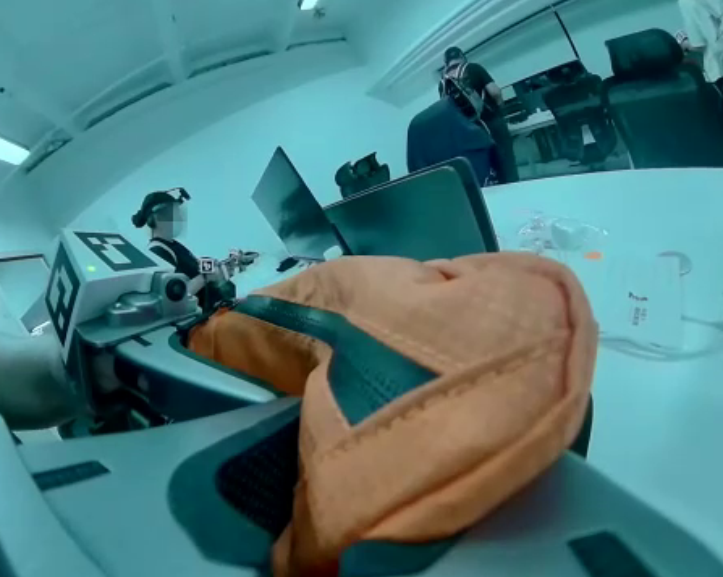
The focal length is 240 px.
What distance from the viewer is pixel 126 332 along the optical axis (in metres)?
0.114

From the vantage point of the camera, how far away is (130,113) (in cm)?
171.9

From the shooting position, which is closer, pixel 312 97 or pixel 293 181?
pixel 293 181

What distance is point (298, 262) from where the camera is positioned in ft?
4.849

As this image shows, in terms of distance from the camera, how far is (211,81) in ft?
6.841

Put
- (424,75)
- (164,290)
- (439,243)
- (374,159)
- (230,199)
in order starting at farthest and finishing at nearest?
(424,75) > (230,199) > (374,159) > (439,243) > (164,290)

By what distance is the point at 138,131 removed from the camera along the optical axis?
5.947 feet

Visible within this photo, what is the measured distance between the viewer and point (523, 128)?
1.932 m

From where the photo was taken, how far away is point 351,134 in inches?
114.37

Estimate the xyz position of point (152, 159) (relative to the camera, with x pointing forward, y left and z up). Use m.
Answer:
(1.951, 2.343, 1.466)

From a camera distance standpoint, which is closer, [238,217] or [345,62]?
[238,217]

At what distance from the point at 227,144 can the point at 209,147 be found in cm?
21.4

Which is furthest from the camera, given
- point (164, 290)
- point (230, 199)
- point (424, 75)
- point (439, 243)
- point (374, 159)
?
point (424, 75)

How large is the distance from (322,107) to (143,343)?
140.47 inches

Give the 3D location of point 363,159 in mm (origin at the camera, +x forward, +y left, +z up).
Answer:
(1922, -33, 1101)

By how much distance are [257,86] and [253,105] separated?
12.64 inches

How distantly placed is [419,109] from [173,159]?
3435mm

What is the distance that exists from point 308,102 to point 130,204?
8.343 feet

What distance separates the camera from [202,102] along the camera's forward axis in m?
2.093

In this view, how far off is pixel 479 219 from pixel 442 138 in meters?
0.844

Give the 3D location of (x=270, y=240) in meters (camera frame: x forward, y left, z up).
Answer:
(2.628, 1.033, 0.554)

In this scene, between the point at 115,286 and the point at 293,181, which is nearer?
the point at 115,286

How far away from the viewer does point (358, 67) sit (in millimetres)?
2861
